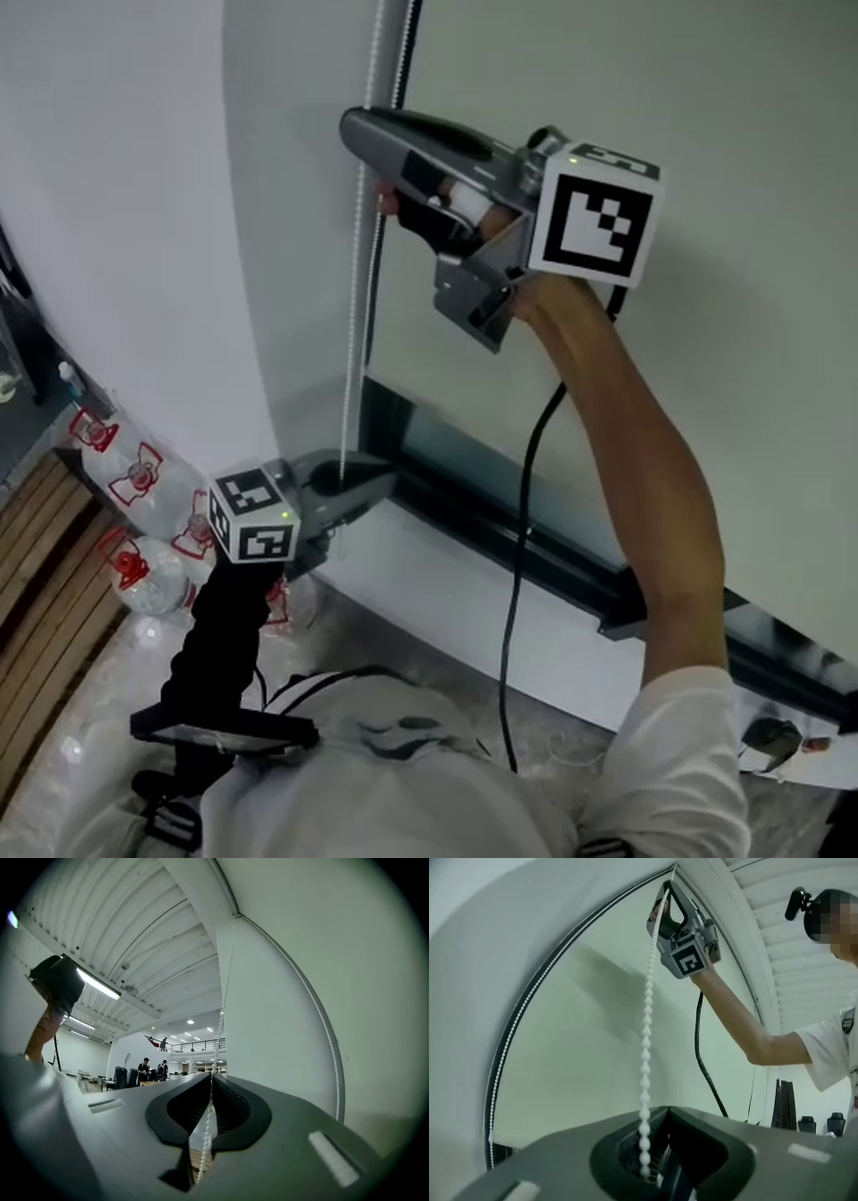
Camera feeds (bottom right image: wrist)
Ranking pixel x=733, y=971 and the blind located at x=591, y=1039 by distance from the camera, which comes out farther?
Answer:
pixel x=733, y=971
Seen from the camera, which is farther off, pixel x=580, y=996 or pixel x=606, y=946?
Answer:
pixel x=606, y=946
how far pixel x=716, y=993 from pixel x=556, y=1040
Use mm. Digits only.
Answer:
326
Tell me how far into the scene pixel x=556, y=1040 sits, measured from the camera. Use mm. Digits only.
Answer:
218
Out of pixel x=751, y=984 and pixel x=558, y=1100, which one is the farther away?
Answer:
pixel x=751, y=984
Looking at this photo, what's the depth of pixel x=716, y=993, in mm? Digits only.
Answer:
265
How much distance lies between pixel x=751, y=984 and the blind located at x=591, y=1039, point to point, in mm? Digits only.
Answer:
1617
